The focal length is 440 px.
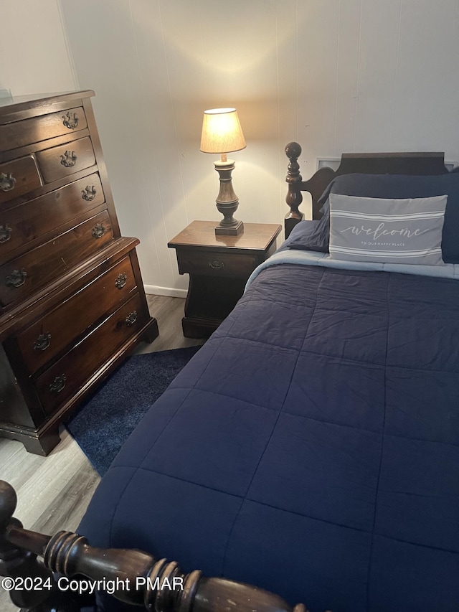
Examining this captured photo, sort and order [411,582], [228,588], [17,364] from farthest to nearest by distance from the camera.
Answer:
[17,364]
[411,582]
[228,588]

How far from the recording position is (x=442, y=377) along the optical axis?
3.94 ft

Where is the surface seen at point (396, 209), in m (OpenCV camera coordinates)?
(0.69, -0.40, 1.84)

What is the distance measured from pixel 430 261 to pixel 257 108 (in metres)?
1.24

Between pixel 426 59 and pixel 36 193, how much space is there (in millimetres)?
1787

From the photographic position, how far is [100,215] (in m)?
2.23

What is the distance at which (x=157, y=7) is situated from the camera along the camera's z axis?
229 centimetres

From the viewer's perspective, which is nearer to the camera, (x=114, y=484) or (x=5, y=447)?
(x=114, y=484)

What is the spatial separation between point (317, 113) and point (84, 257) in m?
1.36

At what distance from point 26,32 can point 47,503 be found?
8.22 ft

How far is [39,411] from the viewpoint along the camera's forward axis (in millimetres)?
1914

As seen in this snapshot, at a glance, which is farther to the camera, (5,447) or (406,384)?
(5,447)

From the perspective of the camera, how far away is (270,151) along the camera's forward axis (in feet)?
7.95

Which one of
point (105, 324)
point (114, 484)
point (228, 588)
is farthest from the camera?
point (105, 324)

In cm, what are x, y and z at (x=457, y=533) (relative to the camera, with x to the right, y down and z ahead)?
(43, 42, 83)

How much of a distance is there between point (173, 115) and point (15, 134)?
106 cm

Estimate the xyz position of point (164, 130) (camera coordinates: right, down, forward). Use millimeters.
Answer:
(-380, -1023, 2598)

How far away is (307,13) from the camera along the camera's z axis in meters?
2.05

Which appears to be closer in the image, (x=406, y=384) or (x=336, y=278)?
(x=406, y=384)

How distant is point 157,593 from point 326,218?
1.72m

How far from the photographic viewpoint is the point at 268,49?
2199 mm

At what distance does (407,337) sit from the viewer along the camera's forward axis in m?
1.38

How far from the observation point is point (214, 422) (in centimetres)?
113
